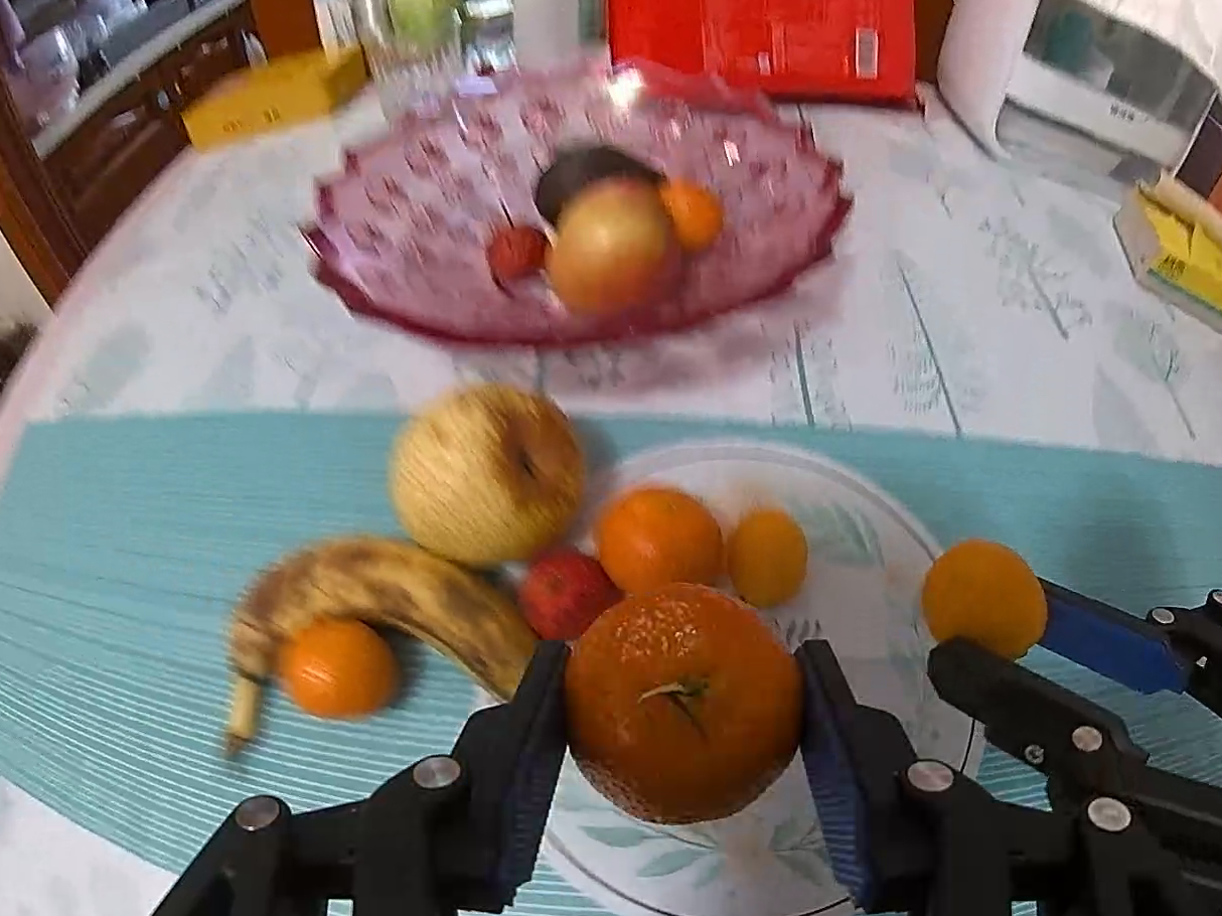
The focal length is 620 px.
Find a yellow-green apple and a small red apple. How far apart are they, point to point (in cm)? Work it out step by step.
Yellow-green apple: at (486, 483), depth ≈ 19.1 cm
Small red apple: at (567, 593), depth ≈ 20.9 cm
Offset across the image ≈ 4.4 cm
Depth offset = 20.9 - 19.1 = 1.8 cm
Total distance = √(offset across the image² + depth offset²) = √(4.4² + 1.8²) = 4.8 cm
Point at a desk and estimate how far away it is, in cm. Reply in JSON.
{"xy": [979, 292], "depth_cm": 35.0}
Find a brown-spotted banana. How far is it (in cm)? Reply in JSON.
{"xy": [375, 599], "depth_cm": 20.3}
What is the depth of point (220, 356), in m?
0.29
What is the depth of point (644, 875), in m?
0.19
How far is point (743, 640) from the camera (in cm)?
10.4
